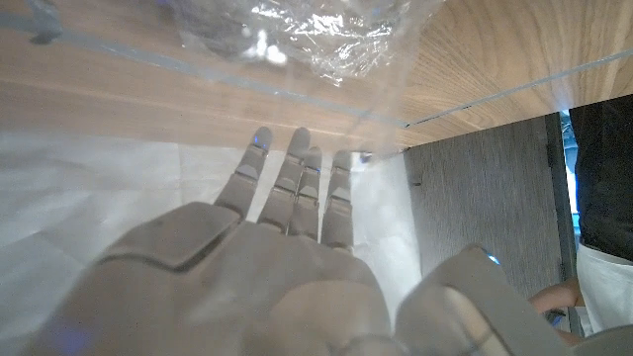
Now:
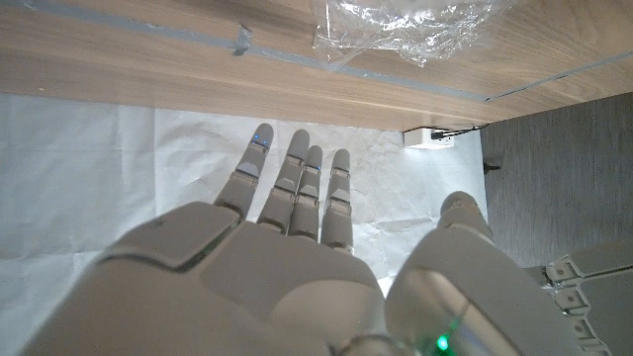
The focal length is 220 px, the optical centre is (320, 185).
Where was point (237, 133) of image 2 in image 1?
[116, 161]
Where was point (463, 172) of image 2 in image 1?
[391, 190]
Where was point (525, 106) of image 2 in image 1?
[438, 132]
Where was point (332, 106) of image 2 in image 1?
[247, 128]
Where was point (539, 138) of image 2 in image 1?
[447, 158]
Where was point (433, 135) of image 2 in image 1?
[363, 159]
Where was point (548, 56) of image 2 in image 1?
[458, 86]
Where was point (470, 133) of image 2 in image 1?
[394, 156]
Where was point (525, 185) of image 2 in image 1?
[441, 198]
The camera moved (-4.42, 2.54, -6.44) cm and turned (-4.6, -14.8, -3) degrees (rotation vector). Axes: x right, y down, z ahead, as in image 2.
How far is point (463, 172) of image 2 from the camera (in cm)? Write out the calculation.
Match in image 1: (391, 190)
Lens distortion: small
With the camera's turn undone = (391, 190) rotated by (4.6, 14.8, 3) degrees = (461, 178)
Parallax in y = 178 - 172 = 6 px, too small to triangulate
Estimated depth ≈ 77.4 cm
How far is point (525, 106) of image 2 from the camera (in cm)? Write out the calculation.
Match in image 1: (438, 132)
Lens distortion: small
With the camera's turn undone = (438, 132) rotated by (4.6, 14.8, 3) degrees = (534, 109)
Parallax in x = 534 - 525 = 9 px, too small to triangulate
Estimated depth ≈ 48.1 cm
